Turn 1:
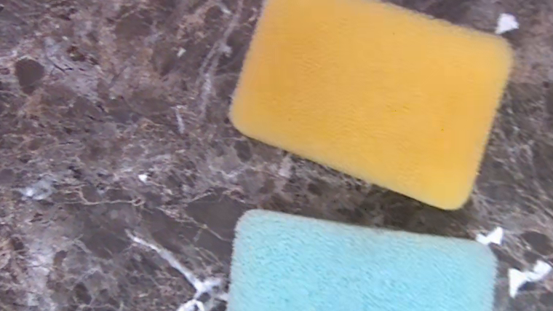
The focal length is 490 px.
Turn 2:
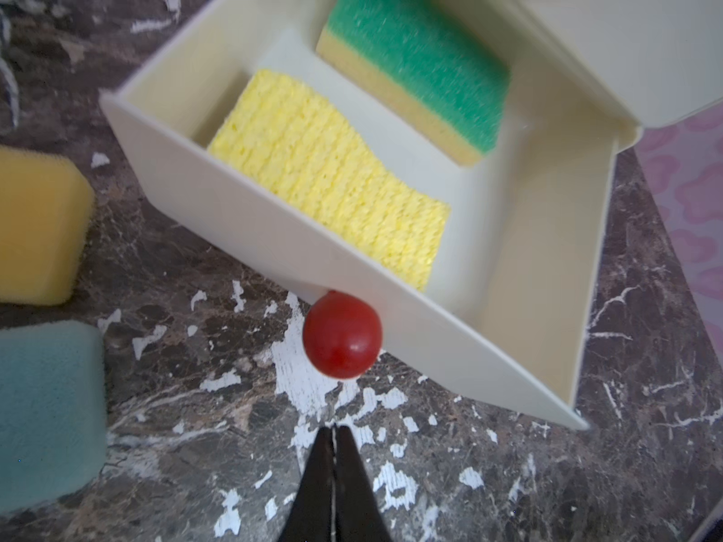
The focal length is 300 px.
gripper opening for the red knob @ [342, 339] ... 3 cm
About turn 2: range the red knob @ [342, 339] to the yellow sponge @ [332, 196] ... 6 cm
